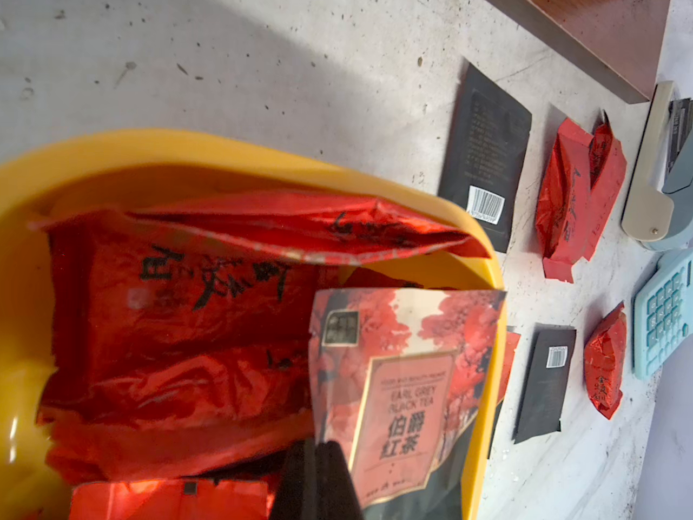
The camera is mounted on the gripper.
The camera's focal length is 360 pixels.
nearer the camera? the surface at 602,1 or the surface at 579,416
A: the surface at 602,1 B: the surface at 579,416
A
What's the distance to the surface at 63,370 from the camera position?
A: 9 centimetres B: 5 centimetres
A
I want to know how far the surface at 87,491 is from the camera.
A: 7 centimetres B: 10 centimetres
B
When you look at this photo, can you tell me which of the two, the surface at 568,391 or the surface at 552,222, is positioned farther away from the camera that took it?
A: the surface at 552,222 B: the surface at 568,391
B
Quick one: depth of the surface at 73,446?
A: 20 centimetres B: 9 centimetres
B
If I drew a straight line from the surface at 73,446 to the surface at 568,391, how long would it be?
A: 60 centimetres B: 90 centimetres C: 40 centimetres
C
Find the real distance, not the image one, between the surface at 552,222 and the surface at 579,416.
A: 24 centimetres B: 114 centimetres C: 52 centimetres
A
